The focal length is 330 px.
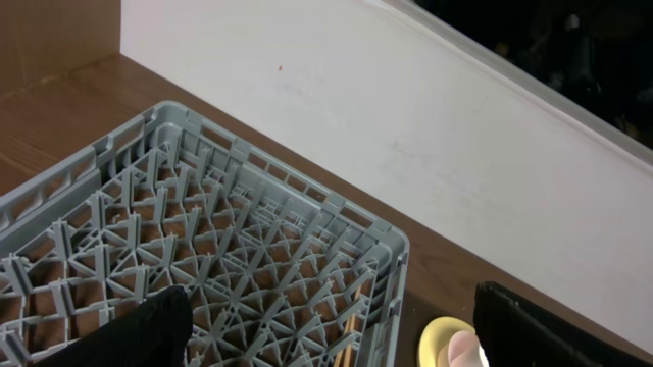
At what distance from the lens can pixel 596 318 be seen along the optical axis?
0.794 m

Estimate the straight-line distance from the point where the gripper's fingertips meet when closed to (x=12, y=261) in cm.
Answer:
43.4

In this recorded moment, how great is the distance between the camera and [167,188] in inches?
21.76

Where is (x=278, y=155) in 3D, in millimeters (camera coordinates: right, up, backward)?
(-112, 63, -732)

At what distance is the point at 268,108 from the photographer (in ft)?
2.344

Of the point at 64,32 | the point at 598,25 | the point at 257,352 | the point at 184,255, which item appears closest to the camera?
the point at 257,352

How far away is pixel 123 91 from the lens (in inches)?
26.56

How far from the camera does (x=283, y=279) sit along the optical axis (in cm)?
52.1

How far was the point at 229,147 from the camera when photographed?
60.9 centimetres

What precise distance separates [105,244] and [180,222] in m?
0.105

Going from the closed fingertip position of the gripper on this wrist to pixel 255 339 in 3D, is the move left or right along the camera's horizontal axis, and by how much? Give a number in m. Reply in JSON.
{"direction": "left", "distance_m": 0.099}

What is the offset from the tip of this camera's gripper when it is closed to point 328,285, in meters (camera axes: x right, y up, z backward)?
(0.000, -0.133, -0.445)

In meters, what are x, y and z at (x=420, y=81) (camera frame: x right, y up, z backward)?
(0.166, 0.185, -0.595)

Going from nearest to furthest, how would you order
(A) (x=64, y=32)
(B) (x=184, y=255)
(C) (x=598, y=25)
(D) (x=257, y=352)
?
(D) (x=257, y=352), (B) (x=184, y=255), (C) (x=598, y=25), (A) (x=64, y=32)

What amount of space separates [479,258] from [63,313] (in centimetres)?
77.7

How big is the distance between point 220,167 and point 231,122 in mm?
164

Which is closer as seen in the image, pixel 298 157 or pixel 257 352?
pixel 257 352

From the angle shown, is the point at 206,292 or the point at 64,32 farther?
the point at 64,32

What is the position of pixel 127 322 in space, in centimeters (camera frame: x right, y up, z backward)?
(-4.2, -2.9, -6.8)

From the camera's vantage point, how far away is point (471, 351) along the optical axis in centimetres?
51.7

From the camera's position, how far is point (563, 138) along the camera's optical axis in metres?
0.583

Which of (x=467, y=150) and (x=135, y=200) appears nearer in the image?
(x=135, y=200)

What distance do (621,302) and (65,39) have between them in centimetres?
128.1

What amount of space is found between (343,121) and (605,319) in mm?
788

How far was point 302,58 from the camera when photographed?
2.072 feet

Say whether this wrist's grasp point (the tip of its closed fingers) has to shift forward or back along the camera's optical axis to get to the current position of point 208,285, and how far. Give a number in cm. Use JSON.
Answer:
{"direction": "forward", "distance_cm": 37.7}

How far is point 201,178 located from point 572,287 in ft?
2.792
